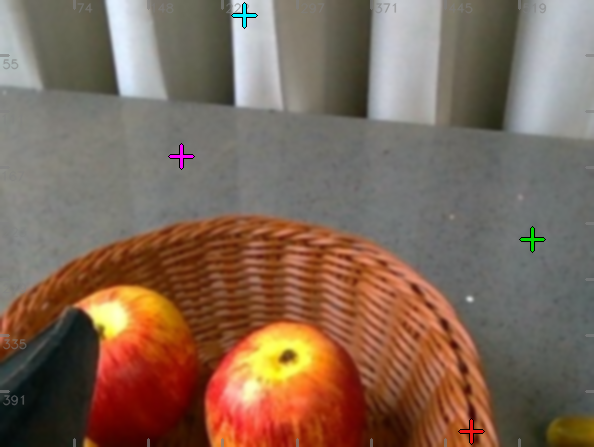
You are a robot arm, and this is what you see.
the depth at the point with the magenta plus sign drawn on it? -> Approximately 61.7 cm.
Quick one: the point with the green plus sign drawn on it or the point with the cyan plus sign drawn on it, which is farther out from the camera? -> Farther: the point with the cyan plus sign drawn on it
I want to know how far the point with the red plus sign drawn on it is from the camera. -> Estimated at 29.3 cm.
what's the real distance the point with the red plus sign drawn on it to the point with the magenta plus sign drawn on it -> Just about 38.9 cm.
